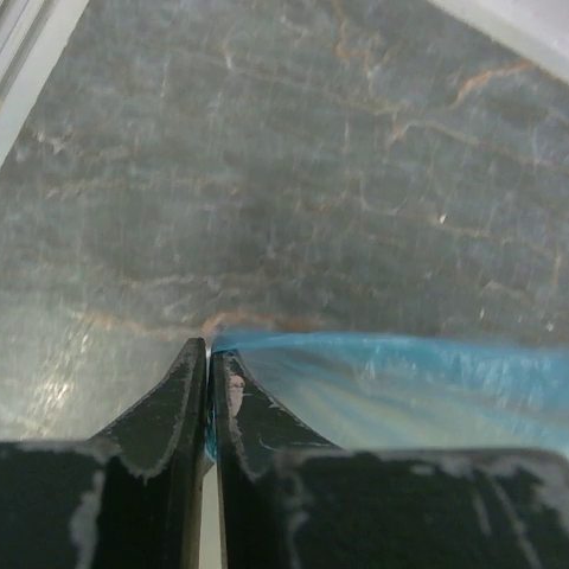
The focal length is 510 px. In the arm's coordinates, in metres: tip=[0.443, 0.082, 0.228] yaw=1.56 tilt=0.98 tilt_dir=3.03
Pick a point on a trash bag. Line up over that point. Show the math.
Trash bag: at (387, 391)
Where the gripper would land: (171, 339)
Error right in the picture ≈ 0.157 m
Error up in the picture ≈ -0.040 m
Picture right, in the arm's axes = (cos(yaw), sin(yaw)) = (cos(1.56), sin(1.56)) = (0.011, 1.000)
Picture up, in the arm's axes = (-sin(yaw), cos(yaw)) = (-1.000, 0.011)
Move = error right * picture right + error up * picture up = 0.157 * (0.011, 1.000) + (-0.040) * (-1.000, 0.011) = (0.042, 0.157) m
Goal = tip + move = (0.443, 0.082) + (0.042, 0.157) = (0.485, 0.239) m
Distance to move = sqrt(0.042^2 + 0.157^2) = 0.163 m
Lined up to begin with (within 0.02 m)? 0.163 >= 0.02, so no
